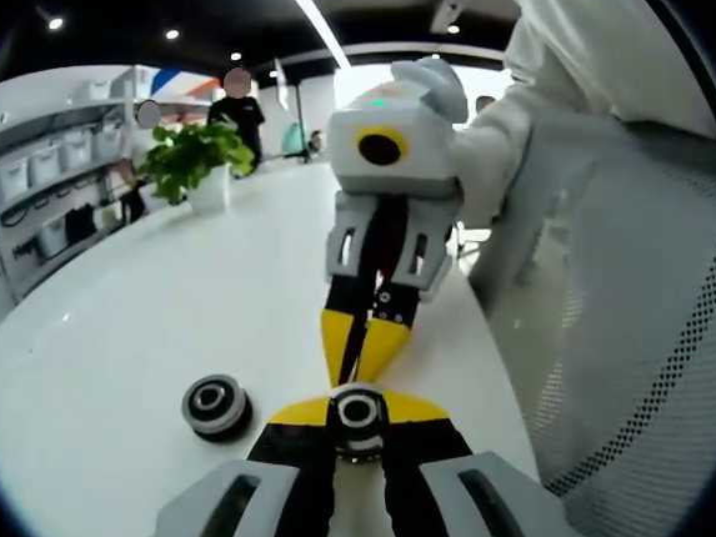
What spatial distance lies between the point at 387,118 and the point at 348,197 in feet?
0.229

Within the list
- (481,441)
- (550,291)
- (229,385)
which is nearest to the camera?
(481,441)

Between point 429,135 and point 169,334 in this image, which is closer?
point 429,135

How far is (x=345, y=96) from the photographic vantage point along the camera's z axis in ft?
14.240

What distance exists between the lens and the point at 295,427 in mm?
81

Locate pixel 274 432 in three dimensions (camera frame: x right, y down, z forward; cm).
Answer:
(-2.9, 5.7, 7.7)

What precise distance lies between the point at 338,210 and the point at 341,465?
0.154m

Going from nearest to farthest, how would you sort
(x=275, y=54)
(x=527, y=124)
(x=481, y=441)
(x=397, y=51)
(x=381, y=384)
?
(x=481, y=441) < (x=381, y=384) < (x=527, y=124) < (x=275, y=54) < (x=397, y=51)

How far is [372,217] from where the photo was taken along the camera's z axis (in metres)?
0.166

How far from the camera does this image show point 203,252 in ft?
1.256

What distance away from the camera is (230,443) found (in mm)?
112

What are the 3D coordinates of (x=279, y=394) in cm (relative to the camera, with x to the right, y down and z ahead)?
(-4.9, 7.8, 14.7)

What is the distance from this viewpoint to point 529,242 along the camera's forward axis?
0.672ft

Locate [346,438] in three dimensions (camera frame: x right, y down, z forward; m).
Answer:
(-0.005, 0.077, 0.103)

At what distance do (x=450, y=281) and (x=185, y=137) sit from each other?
0.743m

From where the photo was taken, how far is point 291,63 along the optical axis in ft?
12.234

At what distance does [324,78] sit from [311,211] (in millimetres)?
5170

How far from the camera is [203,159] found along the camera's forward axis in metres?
0.578

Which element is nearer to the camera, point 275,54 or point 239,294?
point 239,294

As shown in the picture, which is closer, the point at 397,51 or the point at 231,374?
the point at 231,374

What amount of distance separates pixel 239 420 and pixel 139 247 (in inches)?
23.97

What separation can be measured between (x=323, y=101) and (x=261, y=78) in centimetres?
134.9

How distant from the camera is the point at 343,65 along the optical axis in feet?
12.753
